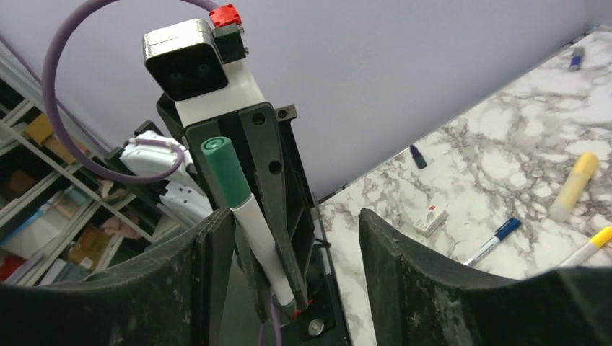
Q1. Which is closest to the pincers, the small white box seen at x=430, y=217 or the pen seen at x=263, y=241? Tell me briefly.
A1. the pen

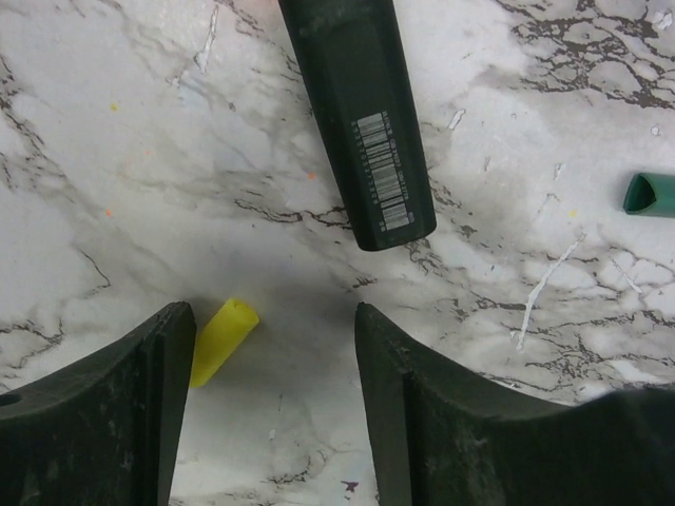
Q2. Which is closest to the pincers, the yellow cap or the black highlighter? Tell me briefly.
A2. the yellow cap

